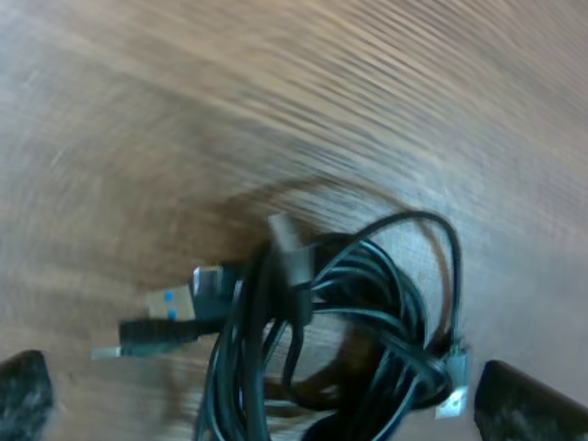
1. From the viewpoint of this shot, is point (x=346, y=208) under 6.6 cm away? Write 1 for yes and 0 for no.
0
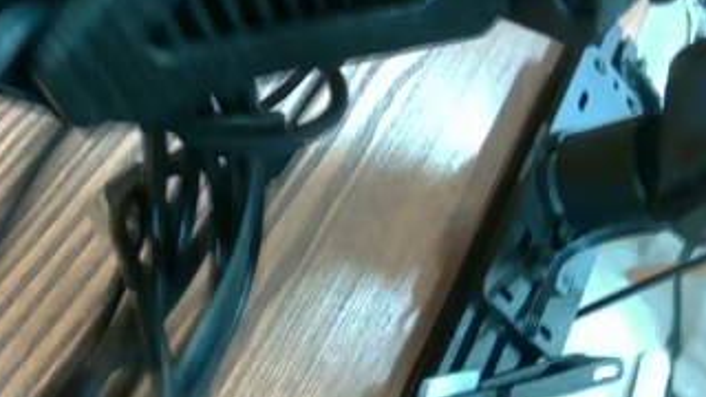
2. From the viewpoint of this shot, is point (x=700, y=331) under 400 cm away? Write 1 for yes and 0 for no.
1
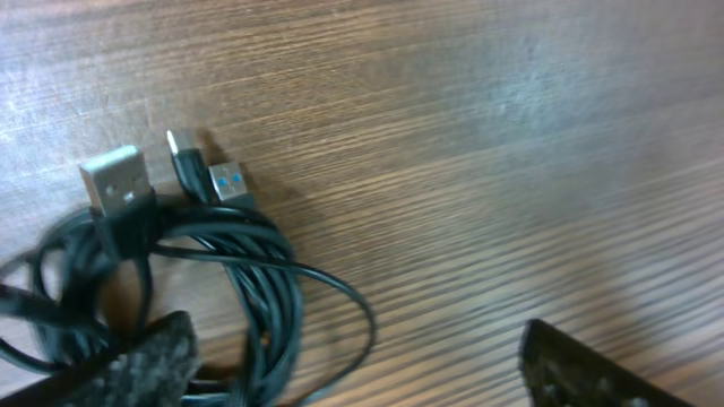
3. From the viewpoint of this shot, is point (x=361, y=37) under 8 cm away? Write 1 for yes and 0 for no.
0
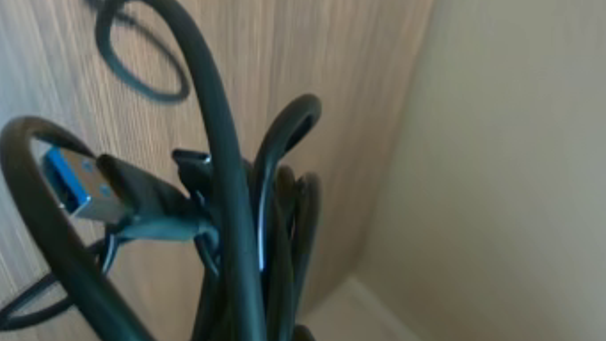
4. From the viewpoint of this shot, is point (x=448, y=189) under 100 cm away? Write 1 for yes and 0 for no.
1
